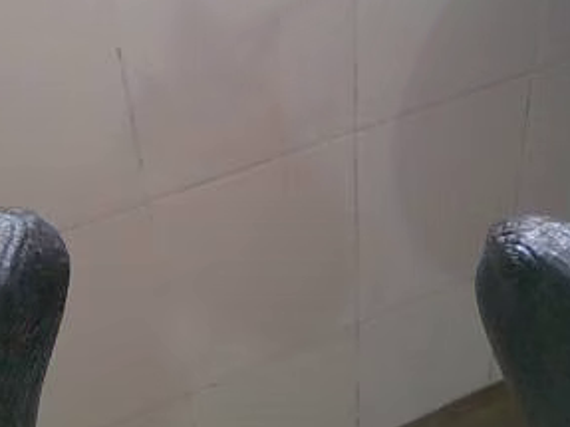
<question>Tell me how far into the scene the surface at x=312, y=118 sits, measured from the camera. Report lengths in centimetres. Use a full sentence.</question>
<answer>Relative to the camera, the surface at x=312, y=118 sits at a depth of 68.6 cm.</answer>
<question>How far do you reckon the surface at x=398, y=247 is from the surface at x=271, y=342, in centimetres? Use a full sentence.</question>
<answer>The 3D distance between the surface at x=398, y=247 and the surface at x=271, y=342 comes to 16.2 cm.</answer>
<question>Does the camera see the surface at x=257, y=195 from a shorter distance than the surface at x=44, y=173?</question>
<answer>no</answer>
<question>How distant is the surface at x=44, y=173 from the surface at x=312, y=118, in centimetres? Use a full sentence.</question>
<answer>The surface at x=44, y=173 lies at a distance from the surface at x=312, y=118 of about 22.9 cm.</answer>
<question>What is the distance between the camera and the surface at x=18, y=106, in centimetres? Use a full sentence.</question>
<answer>The estimated depth of the surface at x=18, y=106 from the camera is 54.9 cm.</answer>
<question>Is the surface at x=187, y=88 in excess of 100 cm from the lens?</question>
<answer>no</answer>
<question>What's the distance from my viewpoint to the surface at x=271, y=342, in centimetres? Use a full sentence.</question>
<answer>Relative to the camera, the surface at x=271, y=342 sits at a depth of 84.0 cm.</answer>
